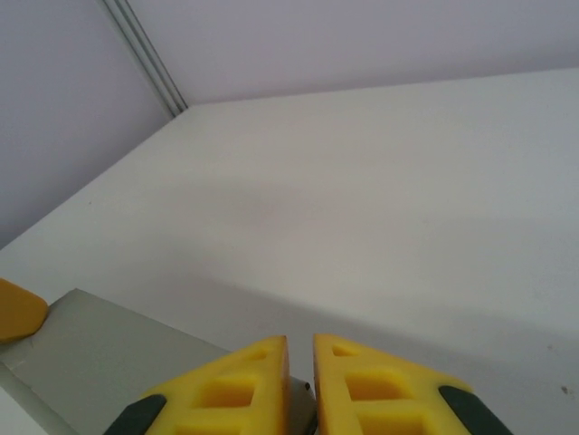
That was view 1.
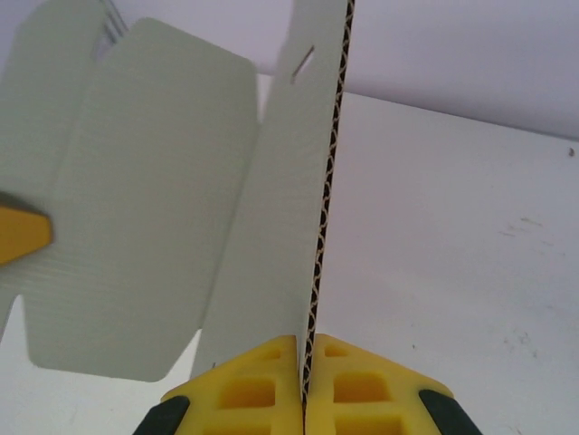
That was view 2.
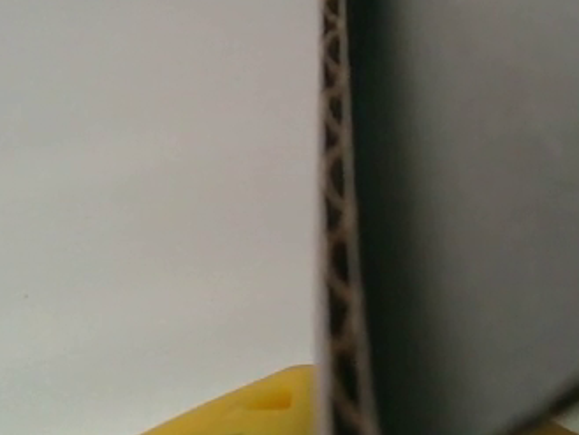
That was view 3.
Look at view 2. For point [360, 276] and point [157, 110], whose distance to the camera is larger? Point [360, 276].
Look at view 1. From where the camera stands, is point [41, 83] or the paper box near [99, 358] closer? The paper box near [99, 358].
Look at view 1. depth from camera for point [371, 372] About 7.1 centimetres.
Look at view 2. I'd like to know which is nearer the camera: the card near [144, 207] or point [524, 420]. The card near [144, 207].
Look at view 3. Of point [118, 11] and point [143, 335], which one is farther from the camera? Point [118, 11].
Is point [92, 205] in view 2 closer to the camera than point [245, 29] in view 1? Yes.
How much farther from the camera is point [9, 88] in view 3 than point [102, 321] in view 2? 17.9 centimetres.
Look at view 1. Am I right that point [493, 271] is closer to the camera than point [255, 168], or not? Yes.
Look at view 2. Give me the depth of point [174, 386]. About 34.9 centimetres.
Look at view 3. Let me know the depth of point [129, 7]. About 39.4 centimetres.
